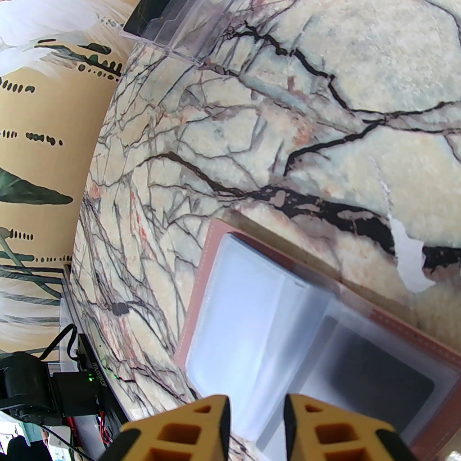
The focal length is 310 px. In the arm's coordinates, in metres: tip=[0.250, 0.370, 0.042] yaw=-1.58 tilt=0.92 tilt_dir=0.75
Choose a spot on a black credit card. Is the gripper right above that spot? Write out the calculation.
Black credit card: at (373, 377)
Spot straight below the gripper: (318, 361)
Error right in the image ≈ 0.025 m
Error up in the image ≈ -0.004 m
Image right, in the arm's axes = (cos(yaw), sin(yaw)) = (cos(-1.58), sin(-1.58)) = (-0.009, -1.000)
Image up, in the arm's axes = (-sin(yaw), cos(yaw)) = (1.000, -0.009)
Move = error right × image right + error up × image up = 0.025 × (-0.009, -1.000) + (-0.004) × (1.000, -0.009) = (-0.004, -0.025) m
Target = tip + move = (0.250, 0.370) + (-0.004, -0.025) = (0.246, 0.345) m
Length of the move = √((-0.004)² + (-0.025)²) = 0.025 m
Lined up (within 0.02 m)? 0.025 ≥ 0.02, so no
